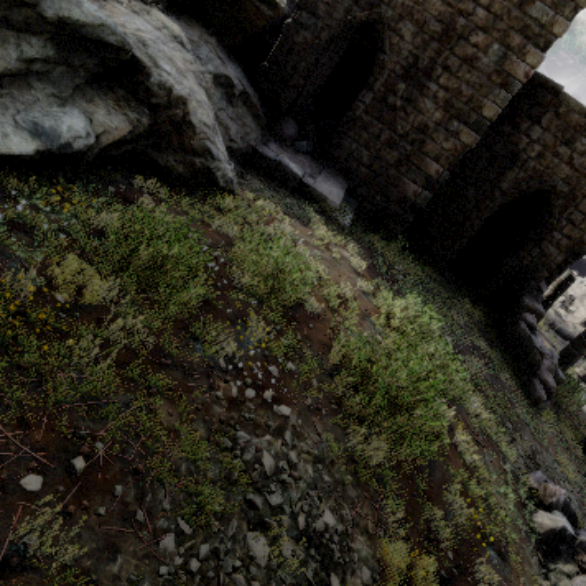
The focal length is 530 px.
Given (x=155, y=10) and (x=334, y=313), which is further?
(x=155, y=10)

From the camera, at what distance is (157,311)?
5984 mm

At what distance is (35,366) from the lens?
4.41m

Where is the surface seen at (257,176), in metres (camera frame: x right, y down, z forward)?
(-0.85, -2.83, 12.43)

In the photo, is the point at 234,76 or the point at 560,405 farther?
the point at 560,405

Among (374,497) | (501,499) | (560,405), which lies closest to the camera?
(374,497)

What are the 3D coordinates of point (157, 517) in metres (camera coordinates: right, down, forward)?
(-1.05, 1.71, 4.30)

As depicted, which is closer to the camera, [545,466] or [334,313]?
[334,313]

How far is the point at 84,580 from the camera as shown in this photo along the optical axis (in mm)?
3462

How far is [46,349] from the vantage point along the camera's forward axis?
462cm

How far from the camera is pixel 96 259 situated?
19.3 ft

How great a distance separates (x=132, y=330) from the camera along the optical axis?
5.41 meters

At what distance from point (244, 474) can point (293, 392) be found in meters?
1.56

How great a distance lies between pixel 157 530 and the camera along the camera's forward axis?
426 cm

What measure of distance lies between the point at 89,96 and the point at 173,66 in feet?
6.54

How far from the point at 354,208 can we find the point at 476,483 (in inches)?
331

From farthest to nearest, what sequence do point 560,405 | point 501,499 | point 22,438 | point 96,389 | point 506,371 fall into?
1. point 560,405
2. point 506,371
3. point 501,499
4. point 96,389
5. point 22,438

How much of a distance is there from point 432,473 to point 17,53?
7900 mm

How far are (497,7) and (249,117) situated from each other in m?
6.77

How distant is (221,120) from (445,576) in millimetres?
9330

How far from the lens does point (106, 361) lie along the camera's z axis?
498cm

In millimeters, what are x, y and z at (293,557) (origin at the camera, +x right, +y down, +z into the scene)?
(9, 2325, 5007)

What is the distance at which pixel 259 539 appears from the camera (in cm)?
493
